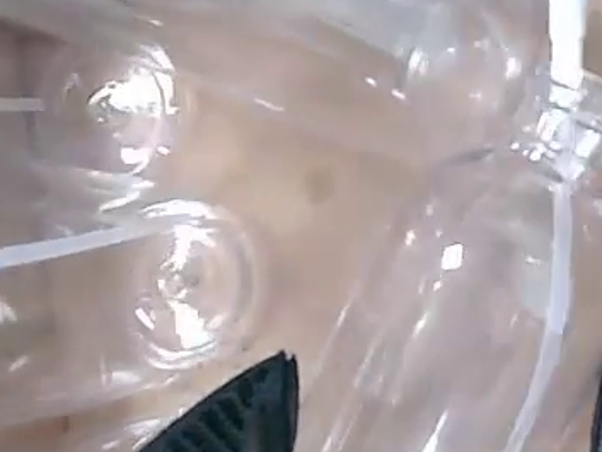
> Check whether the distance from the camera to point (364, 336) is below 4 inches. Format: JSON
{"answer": false}
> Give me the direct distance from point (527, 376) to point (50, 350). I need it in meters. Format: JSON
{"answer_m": 0.109}
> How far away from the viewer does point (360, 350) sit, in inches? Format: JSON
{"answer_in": 6.2}
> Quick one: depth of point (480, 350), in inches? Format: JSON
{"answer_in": 5.7}
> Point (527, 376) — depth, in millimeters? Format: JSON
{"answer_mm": 142}
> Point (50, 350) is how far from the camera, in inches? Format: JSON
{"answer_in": 7.3}
